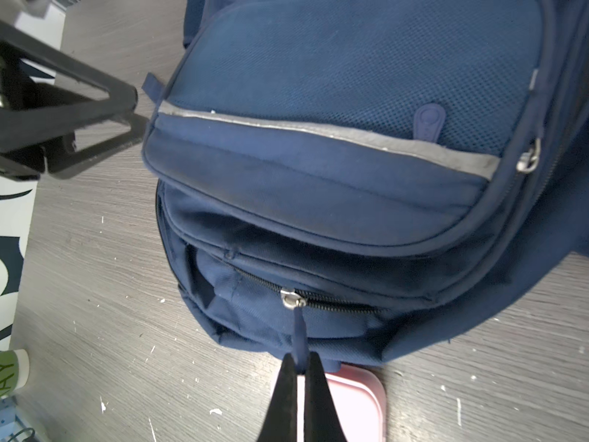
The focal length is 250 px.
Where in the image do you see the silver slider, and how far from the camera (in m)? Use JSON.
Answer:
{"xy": [291, 300], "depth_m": 0.136}

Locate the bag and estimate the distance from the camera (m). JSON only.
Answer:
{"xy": [345, 160], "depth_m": 0.117}

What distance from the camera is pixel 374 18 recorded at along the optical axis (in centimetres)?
13.2

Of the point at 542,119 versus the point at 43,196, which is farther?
the point at 43,196

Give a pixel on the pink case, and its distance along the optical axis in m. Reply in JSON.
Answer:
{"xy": [357, 394], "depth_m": 0.180}

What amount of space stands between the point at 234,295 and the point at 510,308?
0.184 metres

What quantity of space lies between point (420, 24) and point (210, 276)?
186mm

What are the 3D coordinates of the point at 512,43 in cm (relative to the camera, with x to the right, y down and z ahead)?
(9.2, -6.9, 9.9)

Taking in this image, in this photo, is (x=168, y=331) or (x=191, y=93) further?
(x=168, y=331)

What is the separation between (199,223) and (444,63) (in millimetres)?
154

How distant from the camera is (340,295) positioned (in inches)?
4.85

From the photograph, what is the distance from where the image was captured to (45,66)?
0.155 meters

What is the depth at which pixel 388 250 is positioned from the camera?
0.105m

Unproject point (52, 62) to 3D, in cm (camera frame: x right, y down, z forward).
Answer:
(-14.4, -8.8, 15.5)

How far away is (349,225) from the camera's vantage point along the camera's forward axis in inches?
4.45

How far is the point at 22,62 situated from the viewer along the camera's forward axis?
156 millimetres

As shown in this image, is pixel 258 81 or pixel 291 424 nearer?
pixel 291 424

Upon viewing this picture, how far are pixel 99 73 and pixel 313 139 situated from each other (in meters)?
0.148

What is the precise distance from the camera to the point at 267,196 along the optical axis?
13.3 cm

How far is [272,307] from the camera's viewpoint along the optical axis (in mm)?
150
